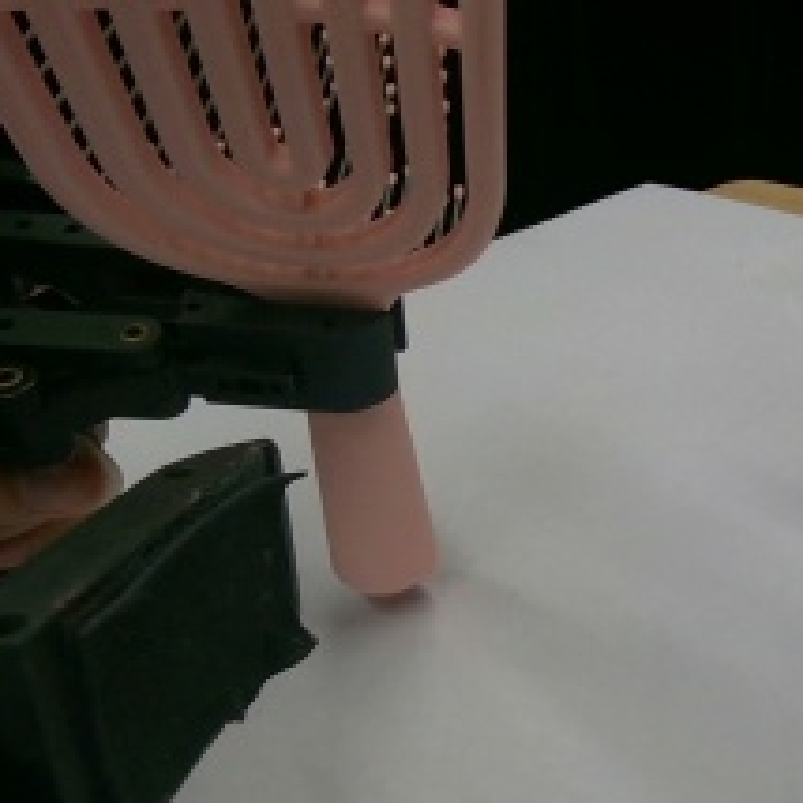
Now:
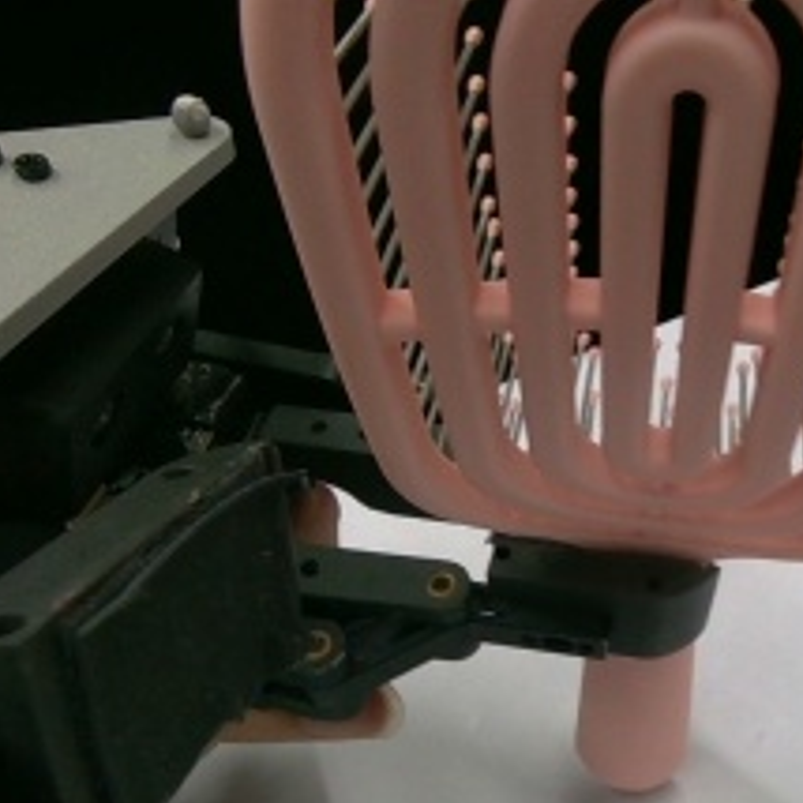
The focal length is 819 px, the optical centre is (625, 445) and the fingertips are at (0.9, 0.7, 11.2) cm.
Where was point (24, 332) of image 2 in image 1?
out of view
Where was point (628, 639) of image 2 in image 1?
[317, 384]
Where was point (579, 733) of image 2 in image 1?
[326, 549]
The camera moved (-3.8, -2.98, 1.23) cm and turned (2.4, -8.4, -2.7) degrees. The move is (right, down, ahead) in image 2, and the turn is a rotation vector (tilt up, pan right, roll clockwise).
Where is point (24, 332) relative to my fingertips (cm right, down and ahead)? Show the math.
Same point in image 1: out of view, so can't triangulate
Depth by eye ≈ 9.6 cm
Right of the camera = (x − centre x) × depth / focal length = (24 − 625) × 9.6 / 819 = -7.0 cm
Down from the camera = (y − centre y) × depth / focal length = (332 − 445) × 9.6 / 819 = -1.3 cm
From the fingertips = (right, down, depth) − fingertips = (-7.0, -1.3, 9.6) − (0.9, 0.7, 11.2) = (-7.9, -2.0, -1.6) cm
Between the fingers? no
